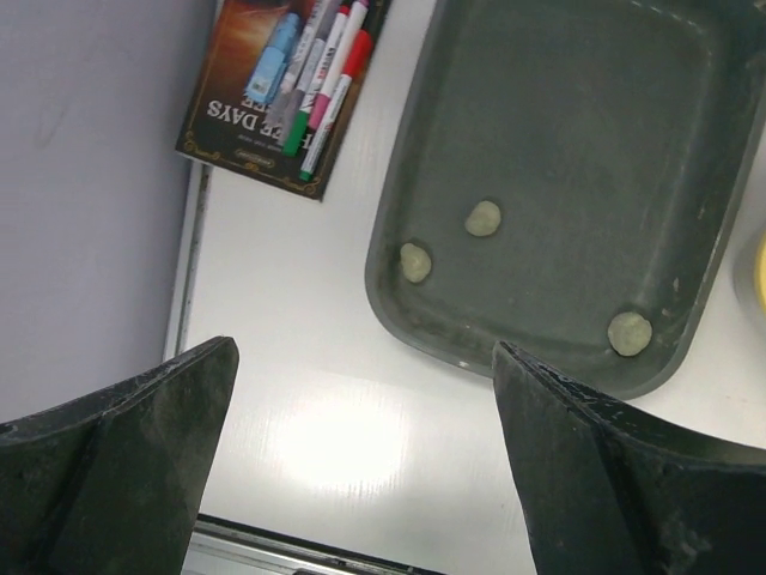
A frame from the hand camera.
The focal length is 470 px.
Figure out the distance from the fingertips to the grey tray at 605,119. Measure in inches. Approximately 14.4 in.
